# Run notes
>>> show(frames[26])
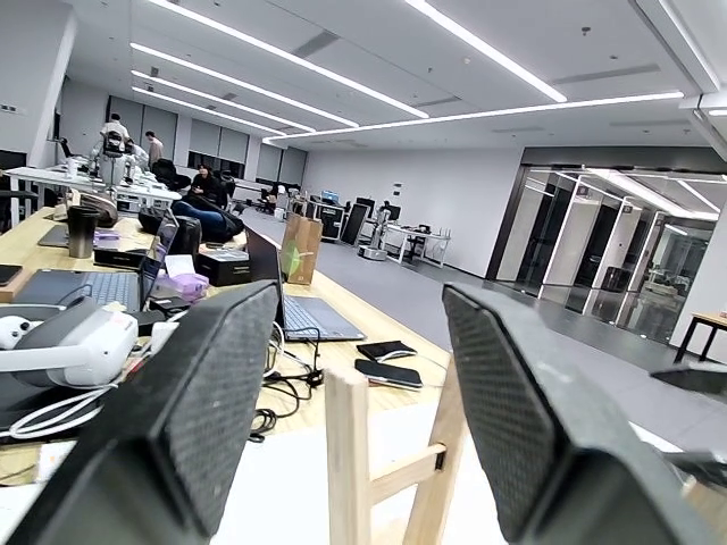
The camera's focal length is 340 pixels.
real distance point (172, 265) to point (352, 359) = 56.8 centimeters
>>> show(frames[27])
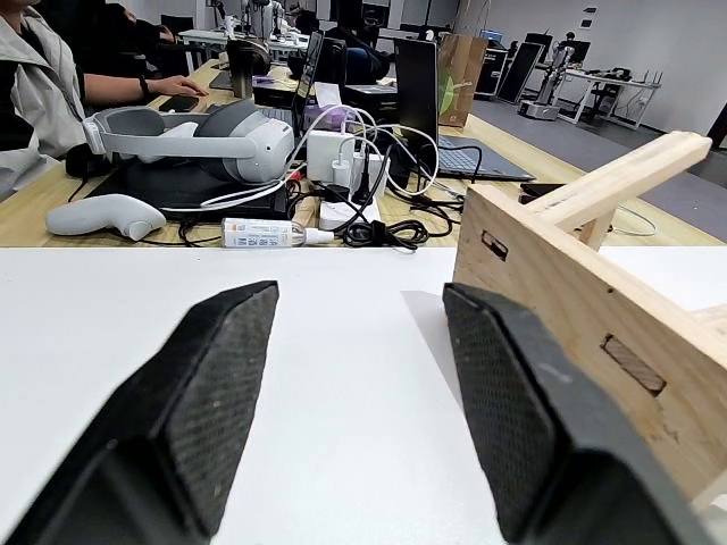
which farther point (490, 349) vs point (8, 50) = Point (8, 50)
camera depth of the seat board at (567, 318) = 19.6 centimeters
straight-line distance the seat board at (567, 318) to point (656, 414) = 5.8 centimeters
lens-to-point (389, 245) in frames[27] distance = 47.6 centimeters
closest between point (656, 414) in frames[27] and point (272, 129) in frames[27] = Point (656, 414) in frames[27]
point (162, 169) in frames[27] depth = 54.5 centimeters
